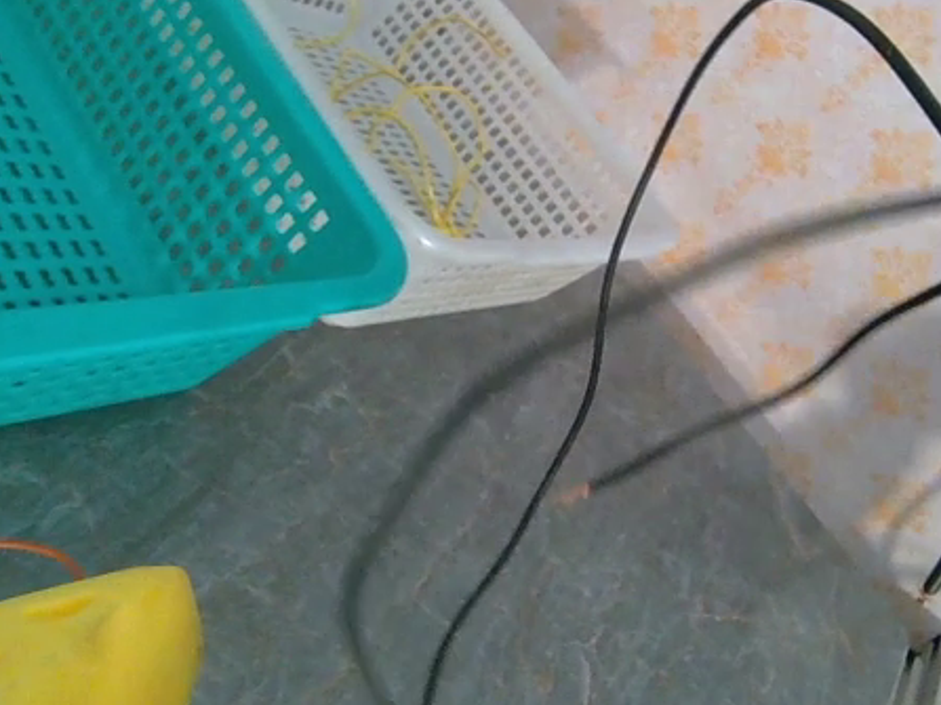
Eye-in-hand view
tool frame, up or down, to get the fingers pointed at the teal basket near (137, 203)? Down.
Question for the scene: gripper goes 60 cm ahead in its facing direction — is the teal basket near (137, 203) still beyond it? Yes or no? No.
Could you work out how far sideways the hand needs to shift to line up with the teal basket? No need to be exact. Left 20 cm.
